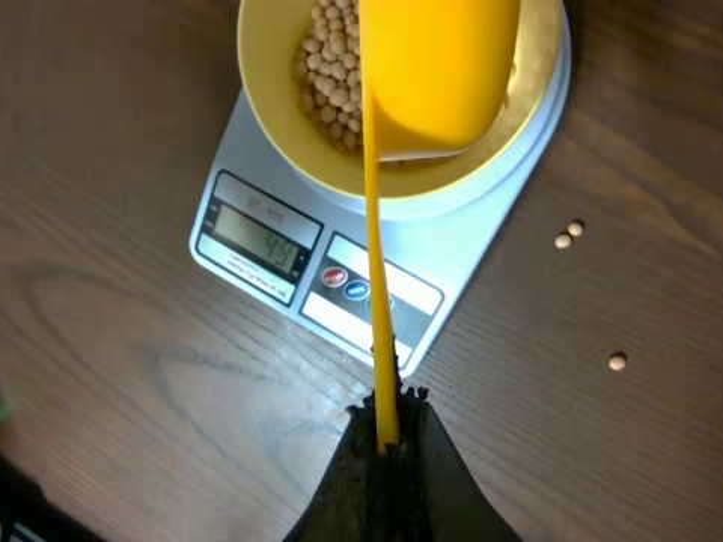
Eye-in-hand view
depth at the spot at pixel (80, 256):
336 mm
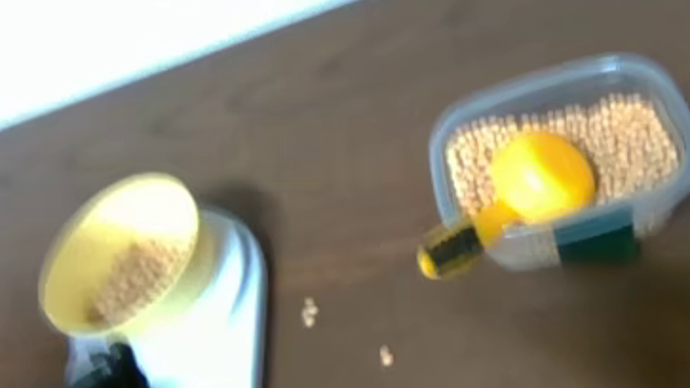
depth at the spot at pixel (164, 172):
626 mm
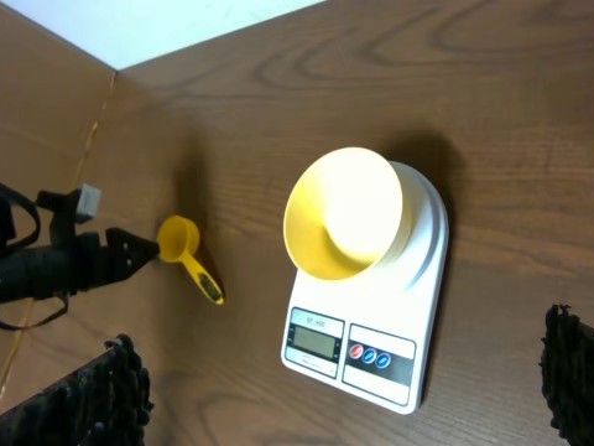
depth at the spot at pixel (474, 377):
313 mm
